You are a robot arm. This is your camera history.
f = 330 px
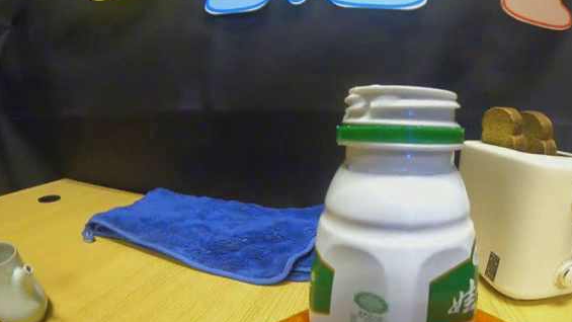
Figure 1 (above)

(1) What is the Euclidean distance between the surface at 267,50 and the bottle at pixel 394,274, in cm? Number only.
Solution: 47.4
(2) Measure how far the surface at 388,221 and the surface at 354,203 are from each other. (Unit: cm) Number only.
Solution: 1.1
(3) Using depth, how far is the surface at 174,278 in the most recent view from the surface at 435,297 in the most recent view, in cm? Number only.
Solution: 32.0
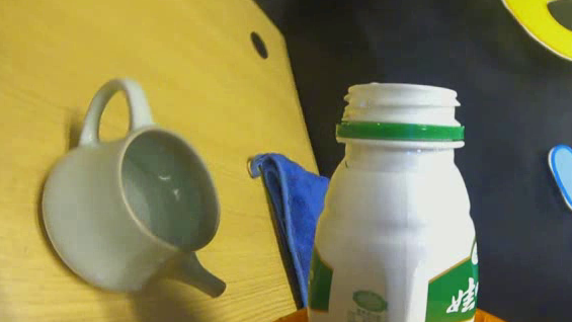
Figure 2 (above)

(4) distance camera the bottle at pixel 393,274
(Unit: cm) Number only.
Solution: 7.6
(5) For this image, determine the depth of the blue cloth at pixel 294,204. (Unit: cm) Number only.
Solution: 33.1
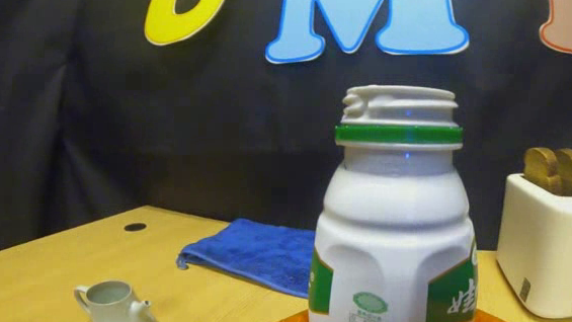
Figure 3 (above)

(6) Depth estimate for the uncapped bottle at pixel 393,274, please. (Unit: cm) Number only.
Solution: 7.3
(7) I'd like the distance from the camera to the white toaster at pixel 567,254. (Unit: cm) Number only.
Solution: 22.0
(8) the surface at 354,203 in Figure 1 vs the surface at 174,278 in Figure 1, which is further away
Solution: surface at 174,278 in Figure 1
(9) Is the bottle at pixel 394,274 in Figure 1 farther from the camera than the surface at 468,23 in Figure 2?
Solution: nope
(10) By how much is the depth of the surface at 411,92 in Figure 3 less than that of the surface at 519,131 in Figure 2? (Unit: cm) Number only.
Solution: 30.9
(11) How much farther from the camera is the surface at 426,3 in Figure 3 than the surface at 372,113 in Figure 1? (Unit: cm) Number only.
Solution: 36.4
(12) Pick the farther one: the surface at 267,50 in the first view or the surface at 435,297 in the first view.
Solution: surface at 267,50 in the first view
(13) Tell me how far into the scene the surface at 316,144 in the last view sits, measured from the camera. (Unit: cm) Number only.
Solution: 57.9
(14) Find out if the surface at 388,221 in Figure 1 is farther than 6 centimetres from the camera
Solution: yep
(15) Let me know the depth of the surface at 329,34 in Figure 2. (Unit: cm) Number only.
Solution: 57.4
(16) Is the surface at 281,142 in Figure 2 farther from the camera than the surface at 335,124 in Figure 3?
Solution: nope
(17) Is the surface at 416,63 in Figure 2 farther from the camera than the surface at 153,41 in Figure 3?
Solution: nope
